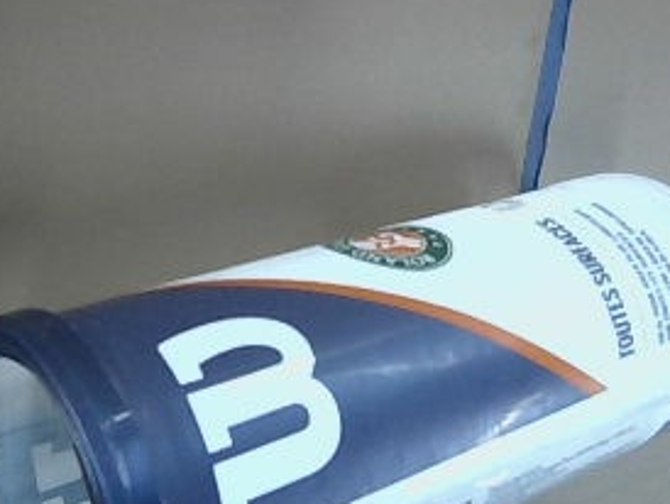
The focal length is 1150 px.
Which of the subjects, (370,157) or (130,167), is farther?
(370,157)

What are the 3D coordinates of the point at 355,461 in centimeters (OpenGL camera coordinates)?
(0.4, -3.9, -21.5)

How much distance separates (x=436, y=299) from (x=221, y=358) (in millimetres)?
55

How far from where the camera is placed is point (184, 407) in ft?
0.64

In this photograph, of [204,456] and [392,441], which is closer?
[204,456]

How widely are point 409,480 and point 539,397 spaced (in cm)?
4.0

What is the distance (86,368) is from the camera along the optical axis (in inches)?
7.60

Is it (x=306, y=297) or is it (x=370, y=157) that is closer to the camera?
(x=306, y=297)

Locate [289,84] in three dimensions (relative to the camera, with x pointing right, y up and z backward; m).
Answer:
(-0.011, 0.041, -0.279)

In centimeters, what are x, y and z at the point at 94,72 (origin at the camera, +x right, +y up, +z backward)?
(-5.2, 3.8, -24.1)

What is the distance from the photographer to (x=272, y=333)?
0.706ft

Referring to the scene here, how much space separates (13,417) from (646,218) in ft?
0.55

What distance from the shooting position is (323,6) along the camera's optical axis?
280mm

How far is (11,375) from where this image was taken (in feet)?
0.71

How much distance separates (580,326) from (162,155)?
0.335 ft

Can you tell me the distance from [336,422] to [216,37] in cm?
9.7

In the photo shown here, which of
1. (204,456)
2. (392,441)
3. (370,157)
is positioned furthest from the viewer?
(370,157)

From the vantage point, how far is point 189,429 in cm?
19.5

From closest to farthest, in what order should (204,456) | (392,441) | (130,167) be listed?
(204,456) → (392,441) → (130,167)

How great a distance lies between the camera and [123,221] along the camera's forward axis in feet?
0.84

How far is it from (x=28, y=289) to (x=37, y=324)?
0.150 feet

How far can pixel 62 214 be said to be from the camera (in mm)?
245

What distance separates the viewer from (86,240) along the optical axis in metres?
0.25
